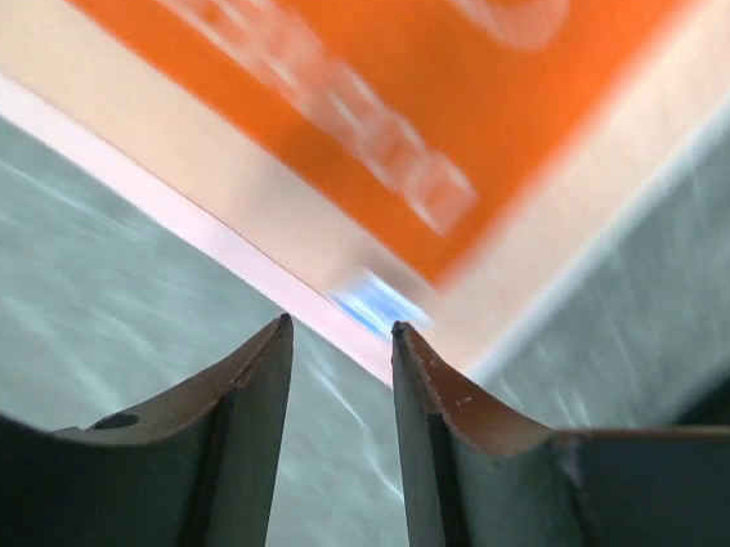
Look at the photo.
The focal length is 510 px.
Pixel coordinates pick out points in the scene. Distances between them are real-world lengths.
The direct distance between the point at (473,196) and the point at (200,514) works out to 18.7 cm.
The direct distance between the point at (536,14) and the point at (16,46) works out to 20.5 cm.
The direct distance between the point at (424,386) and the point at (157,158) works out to 16.9 cm.
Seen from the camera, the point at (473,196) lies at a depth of 22.7 cm.
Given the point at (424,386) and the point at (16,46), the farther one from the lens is the point at (16,46).
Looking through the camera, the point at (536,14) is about 19.9 cm away.
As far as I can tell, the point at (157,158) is 21.3 cm from the camera.
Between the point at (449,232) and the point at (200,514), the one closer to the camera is the point at (200,514).
